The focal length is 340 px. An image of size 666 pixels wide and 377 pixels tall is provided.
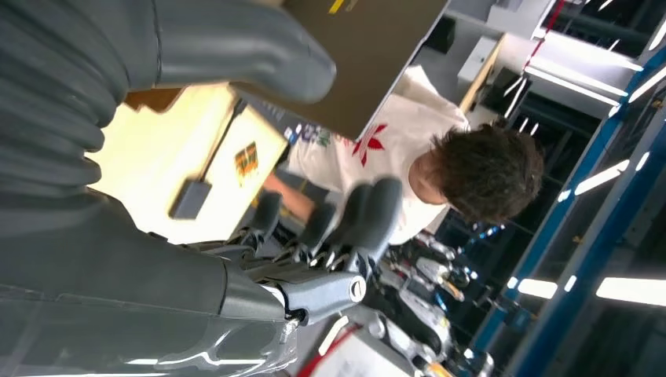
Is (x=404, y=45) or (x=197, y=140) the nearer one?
(x=404, y=45)

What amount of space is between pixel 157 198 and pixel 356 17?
1.293 feet

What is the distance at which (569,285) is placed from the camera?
3593mm

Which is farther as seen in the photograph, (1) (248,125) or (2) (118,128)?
(1) (248,125)

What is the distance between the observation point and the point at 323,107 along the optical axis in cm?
38.0

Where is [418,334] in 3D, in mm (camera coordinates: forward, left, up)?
(1860, -481, -780)

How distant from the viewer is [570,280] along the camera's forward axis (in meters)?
3.585

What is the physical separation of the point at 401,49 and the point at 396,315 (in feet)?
5.928

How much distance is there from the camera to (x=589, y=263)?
139.56 inches

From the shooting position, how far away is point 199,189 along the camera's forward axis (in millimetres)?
591

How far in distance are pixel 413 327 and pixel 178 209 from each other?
1.661 metres

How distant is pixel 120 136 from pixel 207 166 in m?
0.174

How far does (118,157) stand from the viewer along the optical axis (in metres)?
0.442

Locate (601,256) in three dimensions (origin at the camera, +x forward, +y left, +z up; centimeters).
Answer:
(352.1, -282.9, -67.0)

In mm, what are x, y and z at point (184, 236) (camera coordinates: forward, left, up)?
(629, 274, -81)

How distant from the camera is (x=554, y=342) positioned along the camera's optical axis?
141.77 inches

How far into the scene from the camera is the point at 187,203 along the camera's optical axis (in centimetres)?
58.0

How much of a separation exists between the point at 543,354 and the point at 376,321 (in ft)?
9.640

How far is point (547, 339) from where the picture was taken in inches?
142.47

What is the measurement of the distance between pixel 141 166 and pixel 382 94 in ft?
1.161
